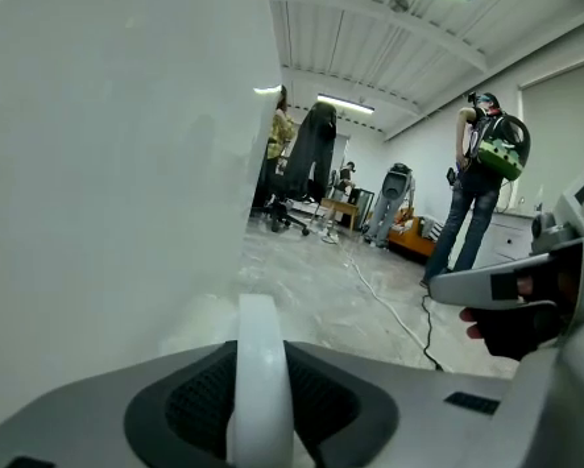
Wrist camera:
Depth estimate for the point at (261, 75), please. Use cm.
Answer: 30.0 cm.
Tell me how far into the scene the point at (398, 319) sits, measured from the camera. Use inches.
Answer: 24.1 in.
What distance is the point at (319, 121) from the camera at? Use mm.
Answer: 1424 mm.
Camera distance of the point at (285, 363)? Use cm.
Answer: 8.8 cm.
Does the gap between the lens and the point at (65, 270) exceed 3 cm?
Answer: Yes.
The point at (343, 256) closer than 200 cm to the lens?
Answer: Yes.
